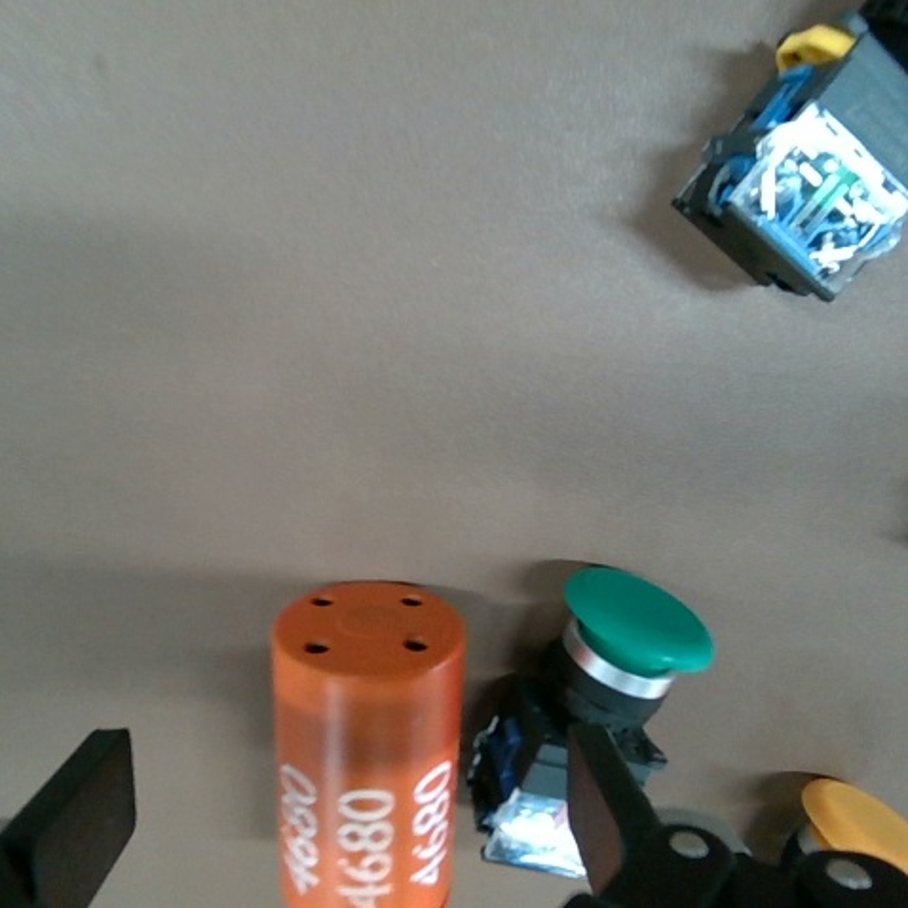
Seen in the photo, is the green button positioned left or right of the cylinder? right
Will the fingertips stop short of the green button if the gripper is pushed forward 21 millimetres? nope
